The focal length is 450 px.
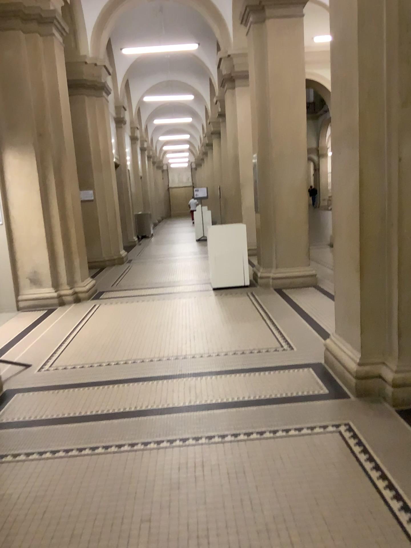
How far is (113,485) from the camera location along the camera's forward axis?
94.7 inches

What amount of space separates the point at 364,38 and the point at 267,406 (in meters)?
2.53

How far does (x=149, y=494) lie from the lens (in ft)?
7.58

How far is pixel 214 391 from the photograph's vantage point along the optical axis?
3.47 m

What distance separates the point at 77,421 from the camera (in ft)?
10.3

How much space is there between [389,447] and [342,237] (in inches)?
60.5

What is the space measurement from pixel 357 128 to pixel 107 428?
2637mm

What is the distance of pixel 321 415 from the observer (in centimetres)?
299

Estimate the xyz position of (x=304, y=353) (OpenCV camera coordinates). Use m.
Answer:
(0.89, 0.74, 4.14)

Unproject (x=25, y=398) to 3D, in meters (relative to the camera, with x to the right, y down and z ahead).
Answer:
(-1.43, 1.00, 3.59)

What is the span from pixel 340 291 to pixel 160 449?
1.85m

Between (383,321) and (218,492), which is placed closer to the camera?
(218,492)

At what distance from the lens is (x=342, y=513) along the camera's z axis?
2084mm

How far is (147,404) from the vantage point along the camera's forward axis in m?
3.32

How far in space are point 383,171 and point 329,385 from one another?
1.61 metres

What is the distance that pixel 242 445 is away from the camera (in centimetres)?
270

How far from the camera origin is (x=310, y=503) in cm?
217

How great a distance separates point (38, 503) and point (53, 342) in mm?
2771

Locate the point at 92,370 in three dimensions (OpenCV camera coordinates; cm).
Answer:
(-103, 88, 408)
